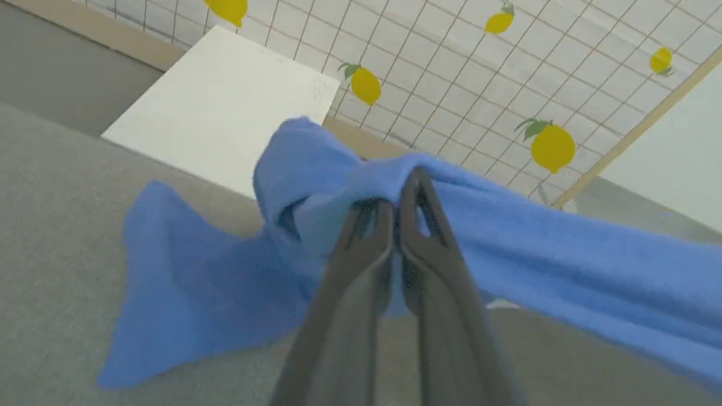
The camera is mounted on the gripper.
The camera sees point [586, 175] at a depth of 0.77m.
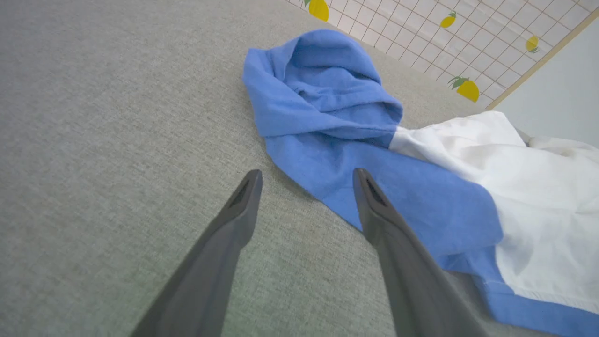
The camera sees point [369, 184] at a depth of 0.10m.
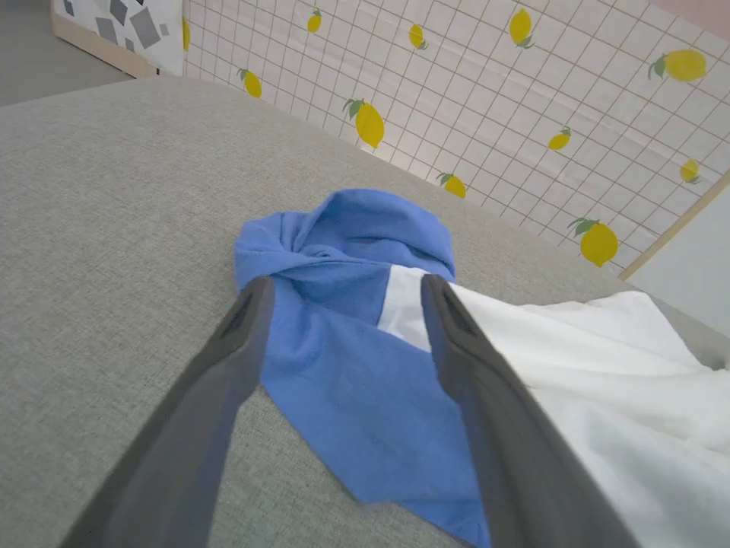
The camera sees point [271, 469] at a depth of 0.15m.
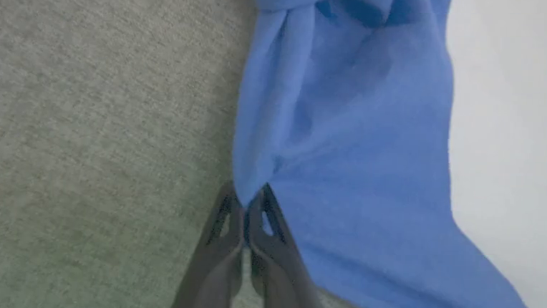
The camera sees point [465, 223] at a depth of 0.15m.
